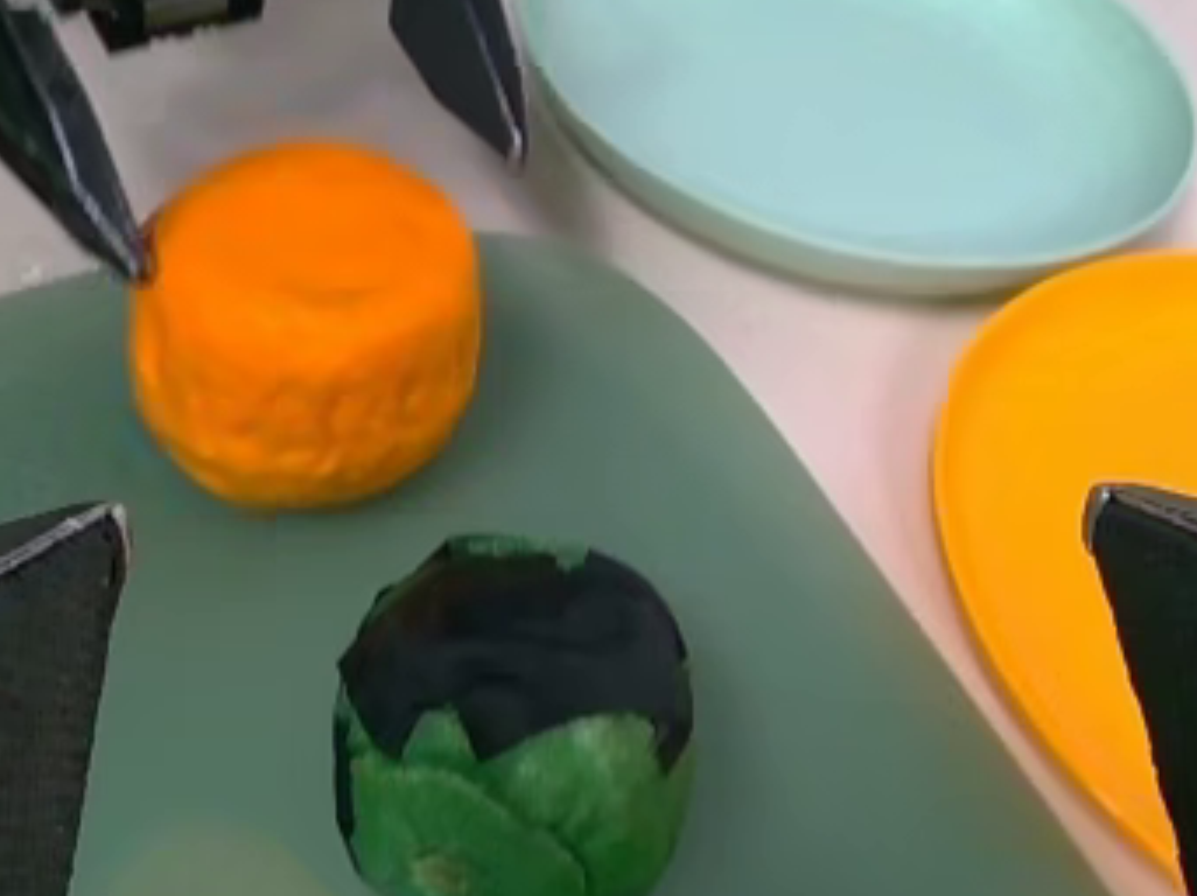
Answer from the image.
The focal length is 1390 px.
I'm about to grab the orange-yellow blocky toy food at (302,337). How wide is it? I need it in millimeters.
65 millimeters
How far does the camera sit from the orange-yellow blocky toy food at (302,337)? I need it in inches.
9.4 inches
